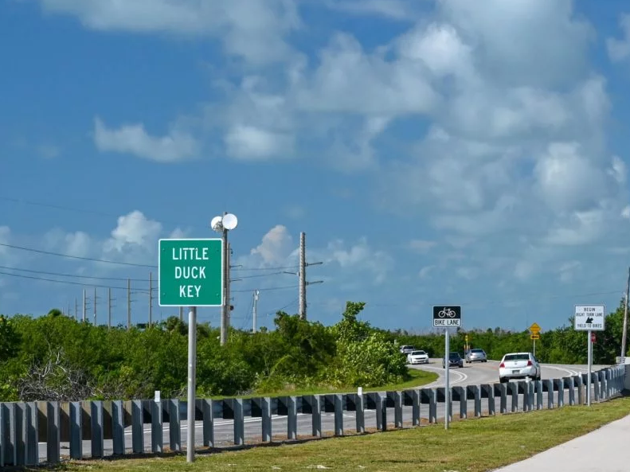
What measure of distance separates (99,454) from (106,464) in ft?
4.13

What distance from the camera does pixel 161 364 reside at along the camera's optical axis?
42.4 m

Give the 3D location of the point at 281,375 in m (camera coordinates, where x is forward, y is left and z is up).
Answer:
(52.41, 1.57, -6.54)

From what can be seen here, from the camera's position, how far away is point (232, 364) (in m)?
47.7

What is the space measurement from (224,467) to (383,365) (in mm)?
38135

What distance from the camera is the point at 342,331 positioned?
5552 centimetres

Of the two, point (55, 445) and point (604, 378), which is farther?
point (604, 378)

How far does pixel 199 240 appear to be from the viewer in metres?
16.7

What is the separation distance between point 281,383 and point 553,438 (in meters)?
30.1

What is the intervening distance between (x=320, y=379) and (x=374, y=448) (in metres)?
34.4

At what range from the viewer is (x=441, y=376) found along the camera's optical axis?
196 feet

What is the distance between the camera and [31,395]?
3491cm

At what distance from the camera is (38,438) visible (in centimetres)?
1522

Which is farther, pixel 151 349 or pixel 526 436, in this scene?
pixel 151 349

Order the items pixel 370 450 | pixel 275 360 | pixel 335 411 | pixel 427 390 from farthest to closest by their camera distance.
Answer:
1. pixel 275 360
2. pixel 427 390
3. pixel 335 411
4. pixel 370 450

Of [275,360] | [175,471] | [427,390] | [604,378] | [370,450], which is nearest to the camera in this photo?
[175,471]

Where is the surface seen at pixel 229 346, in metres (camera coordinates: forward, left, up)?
(52.11, 3.98, -5.17)

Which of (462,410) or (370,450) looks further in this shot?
(462,410)

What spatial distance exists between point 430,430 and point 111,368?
1971 cm

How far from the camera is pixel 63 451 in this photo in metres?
17.2

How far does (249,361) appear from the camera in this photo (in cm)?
5339

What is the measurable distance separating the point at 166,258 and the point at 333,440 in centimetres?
547

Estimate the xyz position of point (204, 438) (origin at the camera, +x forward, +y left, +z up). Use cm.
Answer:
(1858, 184, -338)
